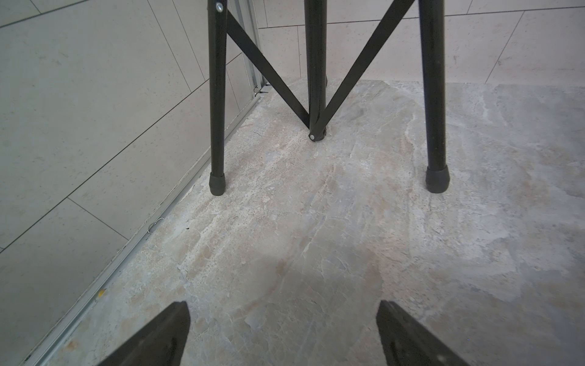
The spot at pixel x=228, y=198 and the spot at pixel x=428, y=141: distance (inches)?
About 7.9in
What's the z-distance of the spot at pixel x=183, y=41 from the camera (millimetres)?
About 293mm
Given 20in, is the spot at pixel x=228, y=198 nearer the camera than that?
Yes
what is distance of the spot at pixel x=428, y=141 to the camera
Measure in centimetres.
About 17.4cm
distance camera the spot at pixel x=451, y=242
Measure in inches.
About 6.5in
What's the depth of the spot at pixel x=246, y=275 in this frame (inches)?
About 6.9in
